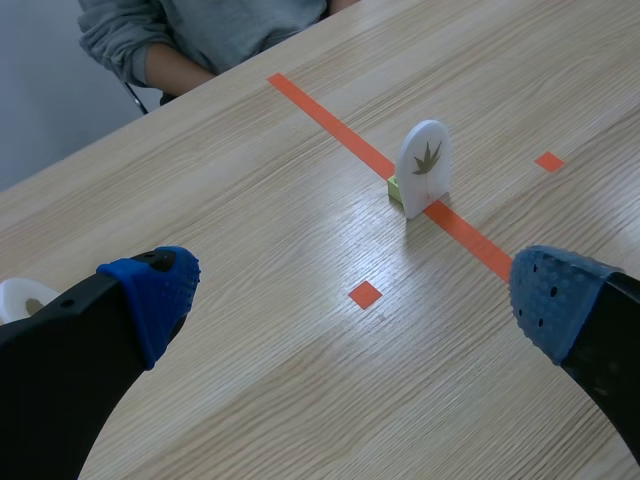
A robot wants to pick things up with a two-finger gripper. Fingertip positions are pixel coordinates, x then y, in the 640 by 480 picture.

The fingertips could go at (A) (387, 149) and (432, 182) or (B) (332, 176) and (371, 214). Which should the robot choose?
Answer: A

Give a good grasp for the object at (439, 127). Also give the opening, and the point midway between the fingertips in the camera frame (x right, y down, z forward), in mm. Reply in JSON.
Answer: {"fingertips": [[381, 182], [462, 133]], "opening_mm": 80, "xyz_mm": [79, -73, 313]}

